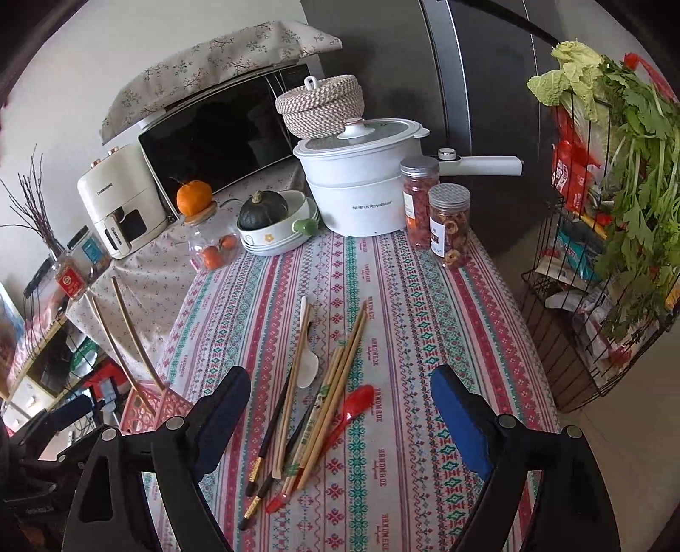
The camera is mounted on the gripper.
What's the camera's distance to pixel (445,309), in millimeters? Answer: 327
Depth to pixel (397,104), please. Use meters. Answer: 0.533
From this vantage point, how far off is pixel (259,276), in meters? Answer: 0.467
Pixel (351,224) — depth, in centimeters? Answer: 44.0
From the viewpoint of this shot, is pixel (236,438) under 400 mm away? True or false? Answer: true
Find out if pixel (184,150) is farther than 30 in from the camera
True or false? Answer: false
